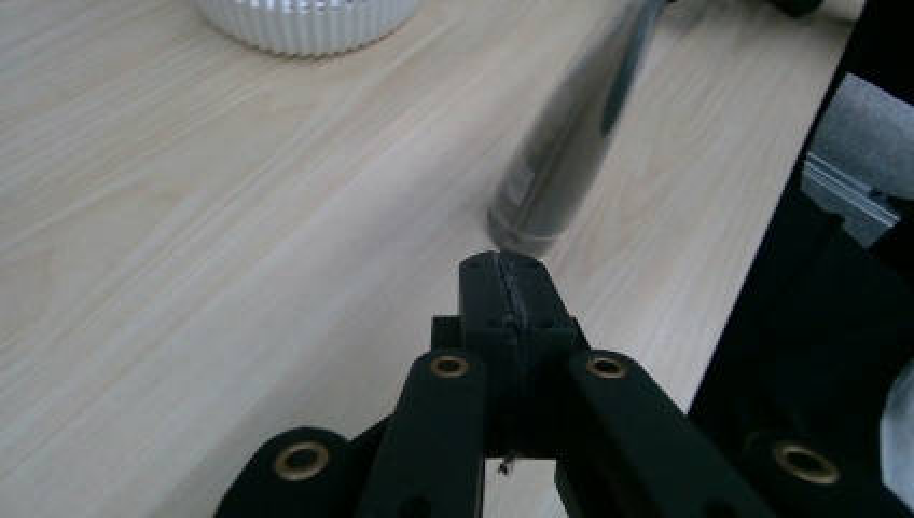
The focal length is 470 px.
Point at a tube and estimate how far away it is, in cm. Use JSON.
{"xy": [572, 139], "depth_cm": 16.2}
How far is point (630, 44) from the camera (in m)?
0.143
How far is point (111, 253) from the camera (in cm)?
19.5
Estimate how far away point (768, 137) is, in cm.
29.8
